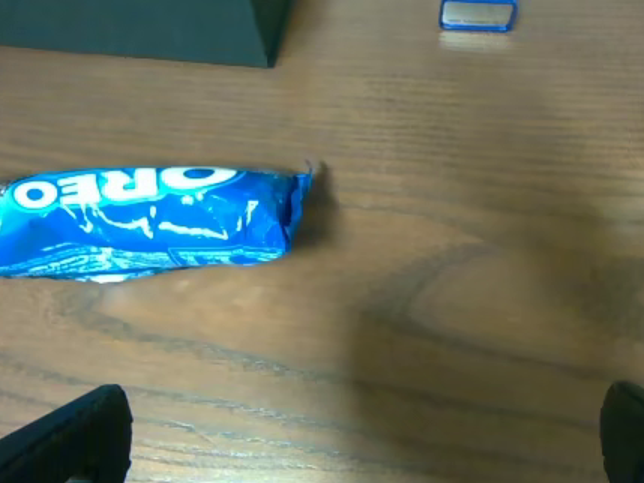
Operator: So how far is the spot at pixel (466, 149) from the spot at pixel (149, 98) (mm)?
Robot: 169 mm.
Operator: So how far is the spot at pixel (424, 393) from the spot at pixel (102, 59) (mm)?
Robot: 247 mm.
Operator: So how far is the spot at pixel (431, 222) from the spot at pixel (303, 36) (mm)?
Robot: 132 mm.
Operator: What's the camera's distance to the spot at pixel (431, 222) (mm)?
Robot: 221 mm.
Operator: What's the depth of the spot at pixel (102, 59) in this frame (mm)?
Robot: 281 mm.
Operator: Compare the depth of the spot at pixel (424, 393) and the spot at pixel (303, 36). Which is farther?
Robot: The spot at pixel (303, 36).
